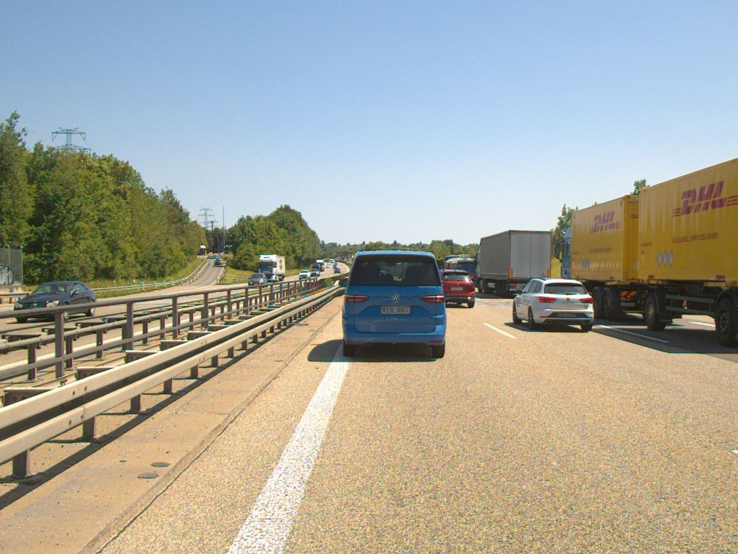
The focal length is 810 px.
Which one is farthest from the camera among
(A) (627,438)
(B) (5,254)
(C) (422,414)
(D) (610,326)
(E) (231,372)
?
(B) (5,254)

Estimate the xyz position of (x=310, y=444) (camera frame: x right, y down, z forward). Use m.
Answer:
(-0.53, 1.45, 7.42)

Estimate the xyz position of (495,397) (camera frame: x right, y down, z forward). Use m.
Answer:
(1.59, 1.44, 10.18)

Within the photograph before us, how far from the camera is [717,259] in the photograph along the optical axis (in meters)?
18.4

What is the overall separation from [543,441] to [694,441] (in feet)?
4.76

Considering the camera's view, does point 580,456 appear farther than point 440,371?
No

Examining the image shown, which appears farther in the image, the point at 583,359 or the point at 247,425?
the point at 583,359

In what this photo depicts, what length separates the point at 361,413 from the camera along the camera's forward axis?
9111 millimetres

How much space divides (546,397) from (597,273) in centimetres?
1977

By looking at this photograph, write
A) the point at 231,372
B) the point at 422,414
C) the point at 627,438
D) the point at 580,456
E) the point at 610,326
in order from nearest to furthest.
the point at 580,456
the point at 627,438
the point at 422,414
the point at 231,372
the point at 610,326

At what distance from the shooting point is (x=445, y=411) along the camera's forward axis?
9133 millimetres

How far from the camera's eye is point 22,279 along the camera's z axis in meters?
56.0

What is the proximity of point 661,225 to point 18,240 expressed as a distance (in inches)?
1857

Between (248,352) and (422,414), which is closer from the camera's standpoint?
(422,414)

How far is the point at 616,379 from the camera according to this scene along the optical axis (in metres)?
12.1

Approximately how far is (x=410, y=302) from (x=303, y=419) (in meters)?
5.52

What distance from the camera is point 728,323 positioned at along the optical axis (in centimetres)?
1820

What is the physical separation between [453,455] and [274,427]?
2032 mm

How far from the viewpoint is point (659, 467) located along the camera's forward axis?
6507mm

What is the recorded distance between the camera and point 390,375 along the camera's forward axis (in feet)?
40.3

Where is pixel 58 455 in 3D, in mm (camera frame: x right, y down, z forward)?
(-2465, 1348, 6564)

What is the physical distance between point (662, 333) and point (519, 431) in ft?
48.7

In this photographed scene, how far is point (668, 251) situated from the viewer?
21.8 m
